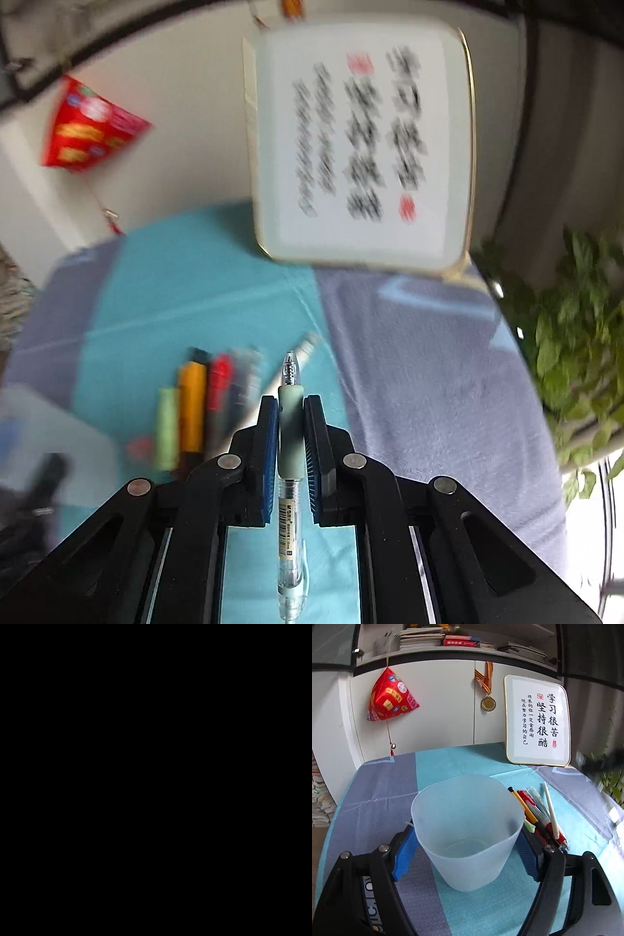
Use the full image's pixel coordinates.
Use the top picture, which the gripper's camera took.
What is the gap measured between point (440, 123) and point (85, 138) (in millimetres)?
485

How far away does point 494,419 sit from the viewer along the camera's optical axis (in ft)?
0.56

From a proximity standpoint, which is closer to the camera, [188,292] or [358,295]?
[358,295]

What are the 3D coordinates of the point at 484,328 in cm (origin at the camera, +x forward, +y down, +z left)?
(21.6, 1.2, -14.3)

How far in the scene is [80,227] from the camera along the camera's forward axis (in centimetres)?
54.0

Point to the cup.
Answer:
(48,432)

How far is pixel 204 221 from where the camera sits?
349 millimetres

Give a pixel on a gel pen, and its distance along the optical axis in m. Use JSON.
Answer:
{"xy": [290, 519], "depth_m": 0.104}

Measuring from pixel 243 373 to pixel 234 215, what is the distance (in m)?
0.22

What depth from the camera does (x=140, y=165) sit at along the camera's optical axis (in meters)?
0.47

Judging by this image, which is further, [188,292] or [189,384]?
[188,292]

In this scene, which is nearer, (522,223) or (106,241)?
(106,241)

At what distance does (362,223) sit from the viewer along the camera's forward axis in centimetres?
24.5

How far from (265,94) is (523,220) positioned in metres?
0.72

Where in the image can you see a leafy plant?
[590,336]

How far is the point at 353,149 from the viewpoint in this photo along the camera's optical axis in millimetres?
216

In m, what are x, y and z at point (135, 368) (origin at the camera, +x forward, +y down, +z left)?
(0.225, 0.048, 0.156)

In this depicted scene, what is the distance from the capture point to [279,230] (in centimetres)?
26.4

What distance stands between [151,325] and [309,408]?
211 millimetres

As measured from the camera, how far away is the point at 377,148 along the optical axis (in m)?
0.21
